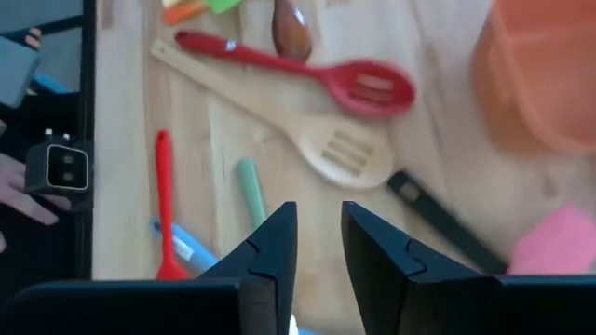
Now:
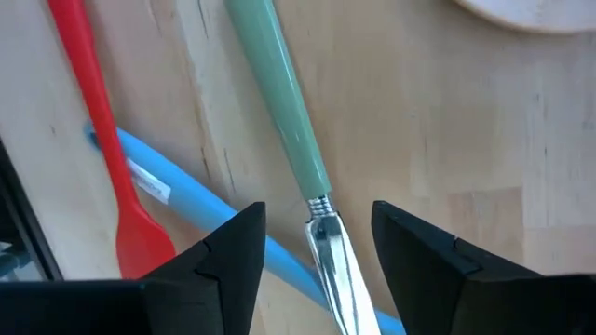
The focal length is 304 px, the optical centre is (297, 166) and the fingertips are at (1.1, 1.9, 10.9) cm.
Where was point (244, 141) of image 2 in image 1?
[235, 232]
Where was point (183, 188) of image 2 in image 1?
[200, 252]
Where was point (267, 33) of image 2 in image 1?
[252, 180]
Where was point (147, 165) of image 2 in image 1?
[184, 239]
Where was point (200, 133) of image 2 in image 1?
[212, 228]
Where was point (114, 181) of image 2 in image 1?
[163, 246]
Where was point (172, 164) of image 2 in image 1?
[196, 241]
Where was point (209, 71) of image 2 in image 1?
[223, 197]
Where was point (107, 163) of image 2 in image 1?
[163, 236]
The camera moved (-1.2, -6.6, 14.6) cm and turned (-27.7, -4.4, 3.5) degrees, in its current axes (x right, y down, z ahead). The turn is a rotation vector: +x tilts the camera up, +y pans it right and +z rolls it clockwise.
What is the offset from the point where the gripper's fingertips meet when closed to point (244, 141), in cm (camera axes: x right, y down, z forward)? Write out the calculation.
In image 1: (235, 232)
Lens distortion: small
With the camera's turn undone = (235, 232) rotated by (27.7, 4.4, -3.5) degrees = (258, 85)
Disparity in y = 85 - 141 = -56 px
Pixels from centre = 85 - 166 = -81 px
Depth = (focal length * move down - pixels from centre * move ahead) / disparity = (304 * (-6.6) - (-81) * 14.6) / (-56) = (-2006.4 - (-1182.6)) / (-56) = -823.8 / (-56) = 14.7 cm
Right of the camera = (x - centre x) * depth / focal length = (244 - 297) * 14.7 / 304 = -2.6 cm
Down from the camera = (y - centre y) * depth / focal length = (141 - 166) * 14.7 / 304 = -1.2 cm
From the fingertips = (right, down, depth) - fingertips = (-2.6, -1.2, 14.7) - (1.1, 1.9, 10.9) = (-3.7, -3.1, 3.8) cm
Between the fingers? no
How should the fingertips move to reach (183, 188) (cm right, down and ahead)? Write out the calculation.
In image 1: (200, 252)
Lens distortion: small
With the camera's turn undone = (200, 252) rotated by (27.7, 4.4, -3.5) degrees = (228, 107)
Disparity in y = 107 - 188 = -81 px
Pixels from centre = 107 - 166 = -59 px
Depth = (focal length * move down - pixels from centre * move ahead) / disparity = (304 * (-6.6) - (-59) * 14.6) / (-81) = (-2006.4 - (-861.4)) / (-81) = -1145 / (-81) = 14.1 cm
Right of the camera = (x - centre x) * depth / focal length = (183 - 297) * 14.1 / 304 = -5.3 cm
Down from the camera = (y - centre y) * depth / focal length = (188 - 166) * 14.1 / 304 = 1.0 cm
From the fingertips = (right, down, depth) - fingertips = (-5.3, 1.0, 14.1) - (1.1, 1.9, 10.9) = (-6.4, -0.9, 3.2) cm
Between the fingers? no
